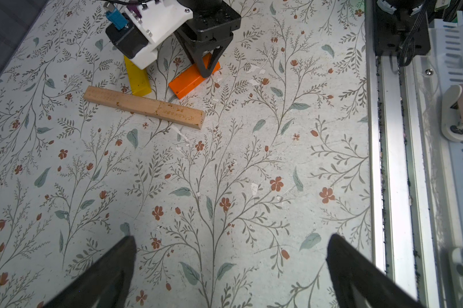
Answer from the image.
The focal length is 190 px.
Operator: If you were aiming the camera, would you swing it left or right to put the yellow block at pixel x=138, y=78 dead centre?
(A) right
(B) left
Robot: (B) left
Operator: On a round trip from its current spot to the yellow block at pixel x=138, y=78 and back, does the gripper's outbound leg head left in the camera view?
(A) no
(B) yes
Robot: (B) yes
